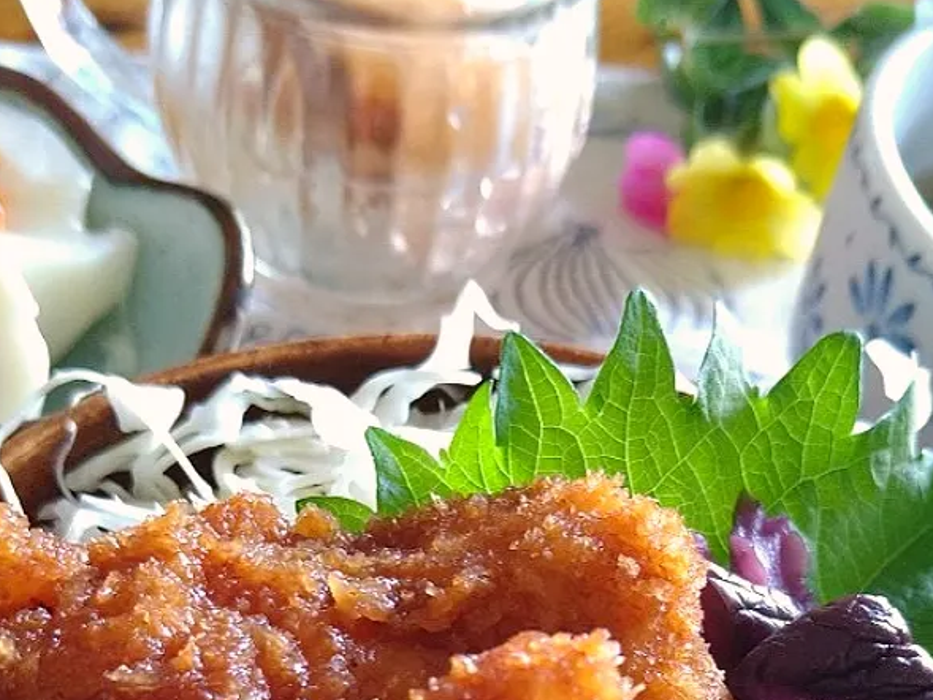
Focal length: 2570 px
Tell me the distance between the camera and the yellow flower located at (x=818, y=111). Answer in cm.
Answer: Around 38.8cm.
From the surface at (x=884, y=285), how far is the glass mug handle located at (x=67, y=2)? Answer in cm.
Answer: Around 14.0cm.
At what distance from the camera does the surface at (x=884, y=285) appear? Answer in cm.
Answer: Around 32.8cm.
What's the additional depth of the glass mug handle located at (x=67, y=2) compared with the surface at (x=331, y=615)? Answer in cm.
Answer: Around 15.7cm.
Range to the green leafy plant located at (x=864, y=545)? Answer in cm.
Answer: Around 27.5cm.
How far back from the lens is the surface at (x=51, y=582)? Answer in cm.
Answer: Around 23.0cm.
Please compute the straight-line distance between the yellow flower located at (x=818, y=111) and the green leafy plant located at (x=864, y=545). Answer in cm.
Answer: Around 13.5cm.
